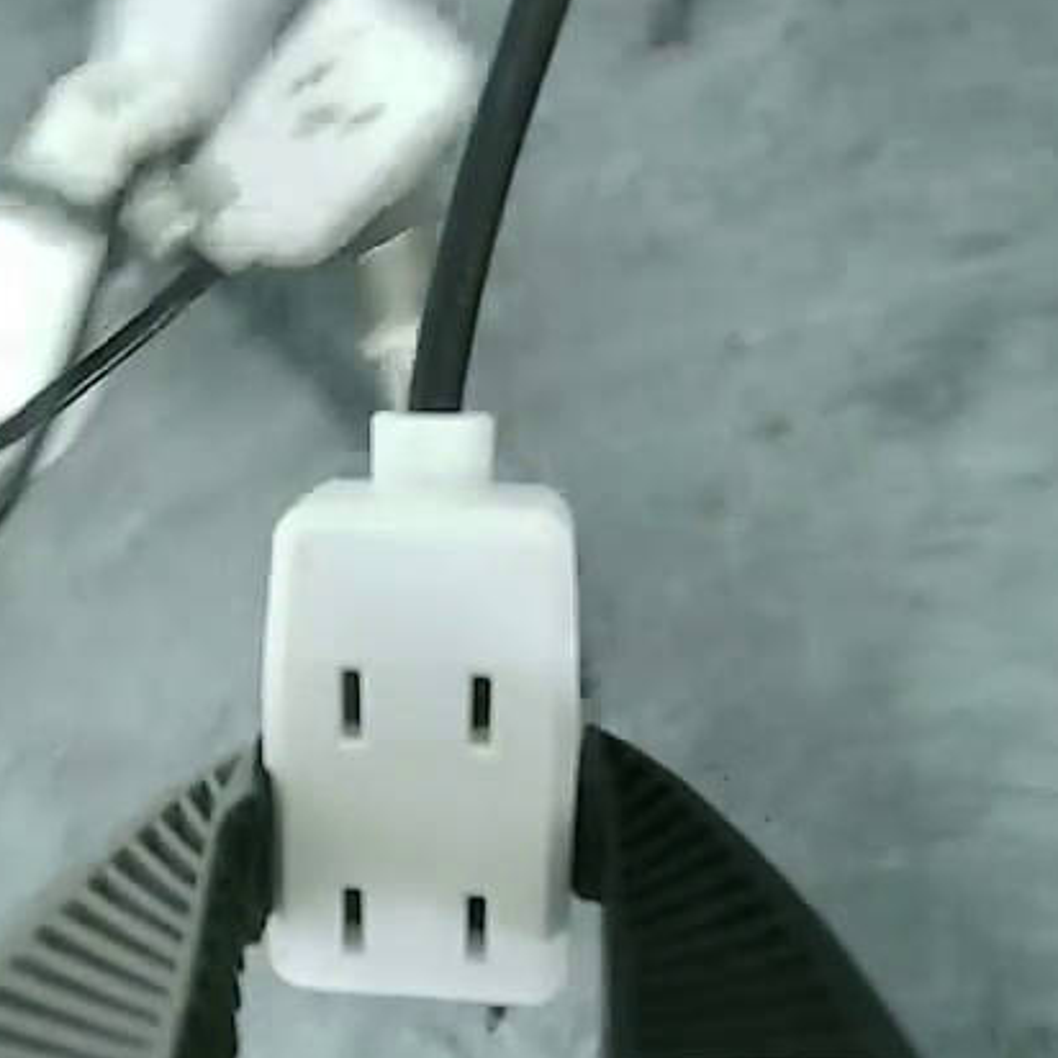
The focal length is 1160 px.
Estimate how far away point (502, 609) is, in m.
0.115
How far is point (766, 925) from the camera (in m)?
0.096
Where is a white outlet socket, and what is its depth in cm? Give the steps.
Location: (424, 743)
Edge pixels: (422, 417), (422, 995)
Span in the image = 995 - 417 = 578 px
Real span ≈ 6.1 cm
Depth = focal length * real span / span in the image = 1160 * 6.1 / 578 = 12.2 cm
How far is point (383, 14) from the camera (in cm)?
21.2
